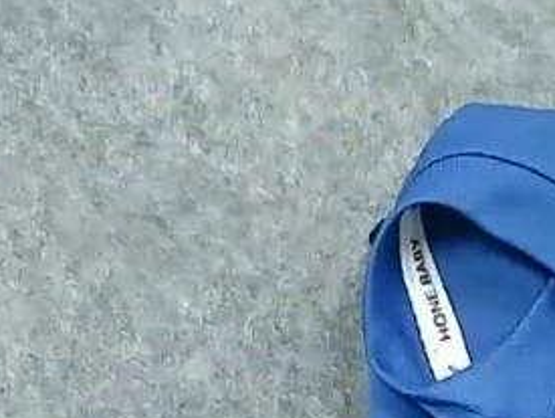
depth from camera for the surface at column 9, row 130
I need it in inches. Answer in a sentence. I'd say 9.2 inches.
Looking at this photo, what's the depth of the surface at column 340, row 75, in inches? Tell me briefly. 9.4 inches.
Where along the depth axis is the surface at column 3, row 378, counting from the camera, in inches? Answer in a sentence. It's about 8.6 inches away.
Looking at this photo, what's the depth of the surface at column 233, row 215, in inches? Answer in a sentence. It's about 9.1 inches away.
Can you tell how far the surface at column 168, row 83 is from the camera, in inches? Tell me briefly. Maybe 9.5 inches.
